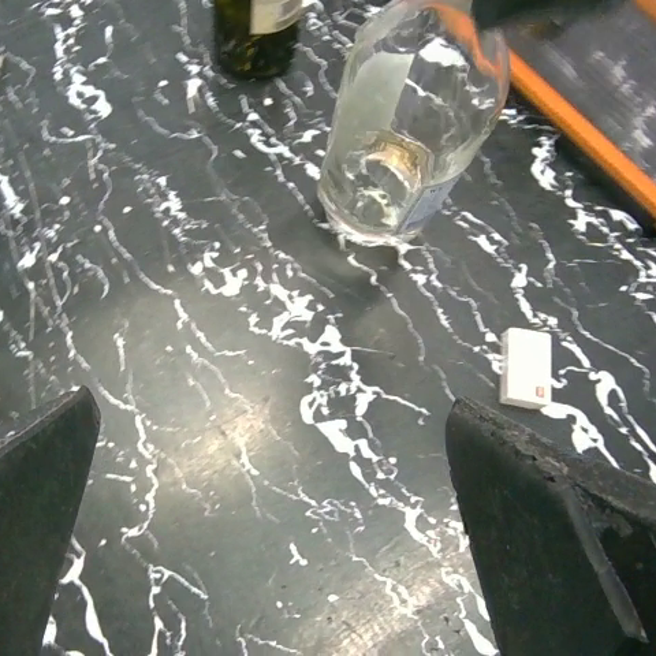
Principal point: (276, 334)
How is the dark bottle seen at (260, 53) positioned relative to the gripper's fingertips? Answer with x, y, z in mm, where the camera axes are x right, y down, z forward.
(-11, -249, 336)
